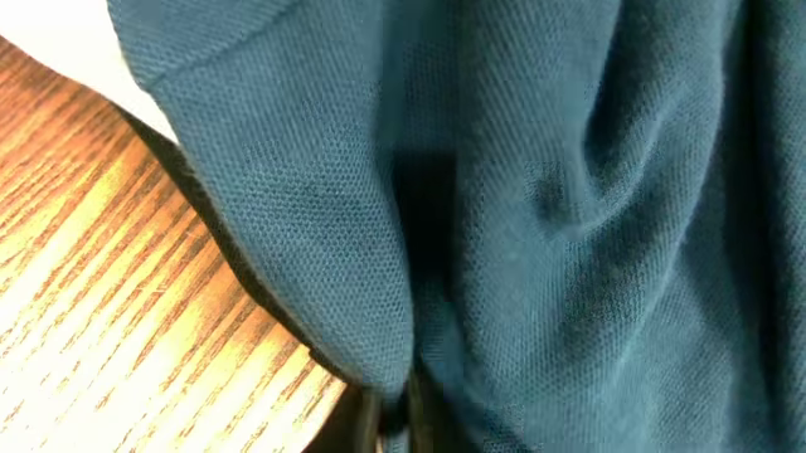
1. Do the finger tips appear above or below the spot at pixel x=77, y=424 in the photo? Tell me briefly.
The finger tips appear above the spot at pixel x=77, y=424 in the photo.
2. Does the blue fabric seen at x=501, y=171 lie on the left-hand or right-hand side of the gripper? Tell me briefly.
I'd say right.
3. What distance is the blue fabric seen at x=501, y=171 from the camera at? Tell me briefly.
Looks like 80 millimeters.
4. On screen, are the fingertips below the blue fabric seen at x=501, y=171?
Yes.
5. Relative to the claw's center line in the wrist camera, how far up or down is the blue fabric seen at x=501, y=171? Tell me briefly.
The blue fabric seen at x=501, y=171 is 47 millimeters up.
